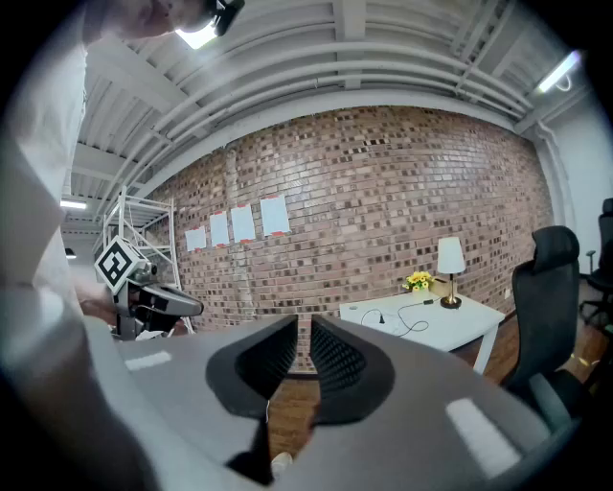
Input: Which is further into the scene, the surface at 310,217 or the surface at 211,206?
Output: surface at 211,206
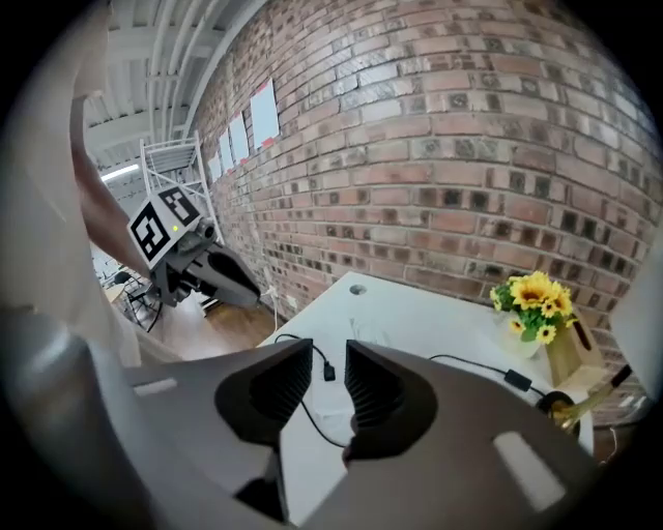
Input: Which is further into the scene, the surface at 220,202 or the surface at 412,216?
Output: surface at 220,202
